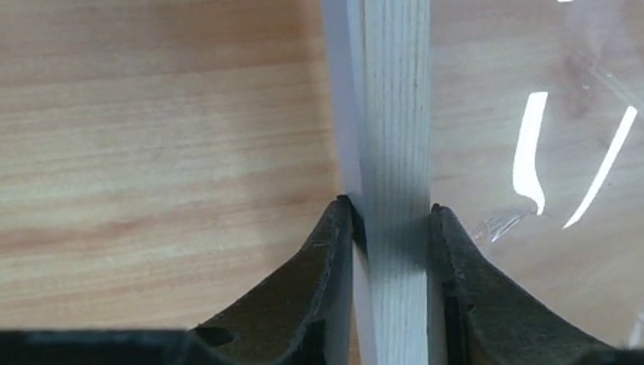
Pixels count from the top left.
Measured from the camera, the point at (534,176) is 22.2 cm away.
The distance from the camera to the point at (168,236) comes out to 20.7 cm.
Along the camera's viewing axis, the point at (92,147) is 18.6 cm out.
